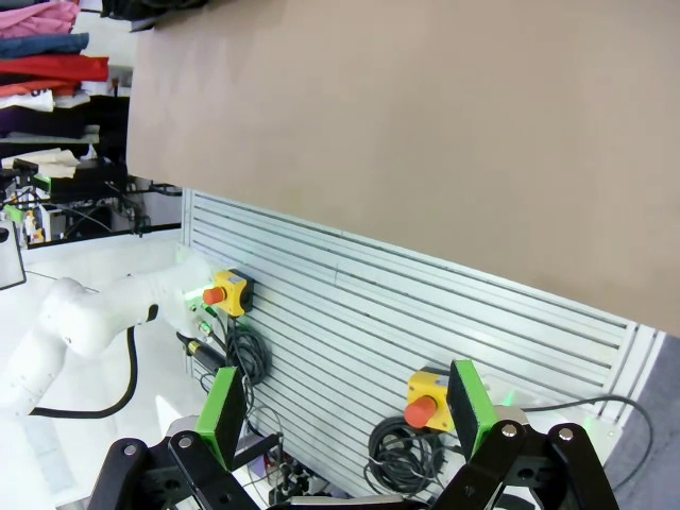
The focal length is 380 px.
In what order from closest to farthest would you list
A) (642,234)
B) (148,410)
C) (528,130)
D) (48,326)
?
1. (642,234)
2. (528,130)
3. (48,326)
4. (148,410)

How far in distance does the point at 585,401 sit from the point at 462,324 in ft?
0.724

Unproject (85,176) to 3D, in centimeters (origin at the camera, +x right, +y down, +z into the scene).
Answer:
(-186.8, -61.9, 236.9)

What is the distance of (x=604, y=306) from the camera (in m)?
0.311

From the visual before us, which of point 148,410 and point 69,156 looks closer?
point 148,410

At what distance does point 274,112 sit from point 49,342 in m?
0.622

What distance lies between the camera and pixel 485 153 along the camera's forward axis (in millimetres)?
361

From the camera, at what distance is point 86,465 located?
1003mm

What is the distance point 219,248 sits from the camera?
2.920 ft

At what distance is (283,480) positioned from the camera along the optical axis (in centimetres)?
79.5

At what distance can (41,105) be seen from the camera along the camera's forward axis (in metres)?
1.279

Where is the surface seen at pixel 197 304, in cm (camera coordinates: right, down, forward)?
(-33.3, 10.1, 85.9)

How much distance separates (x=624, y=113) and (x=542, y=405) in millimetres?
411

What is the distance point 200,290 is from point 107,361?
1.865 feet

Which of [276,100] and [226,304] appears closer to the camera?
[276,100]

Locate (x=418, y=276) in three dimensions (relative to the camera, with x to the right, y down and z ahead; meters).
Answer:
(0.120, 0.024, 0.586)

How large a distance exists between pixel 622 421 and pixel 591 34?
0.492 meters

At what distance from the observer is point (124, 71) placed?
6.998 ft

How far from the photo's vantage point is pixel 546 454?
0.289 feet

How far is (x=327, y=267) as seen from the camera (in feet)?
2.279

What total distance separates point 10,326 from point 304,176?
91.8 centimetres

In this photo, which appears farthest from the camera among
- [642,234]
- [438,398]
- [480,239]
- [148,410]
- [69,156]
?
[69,156]

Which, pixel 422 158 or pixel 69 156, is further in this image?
pixel 69 156
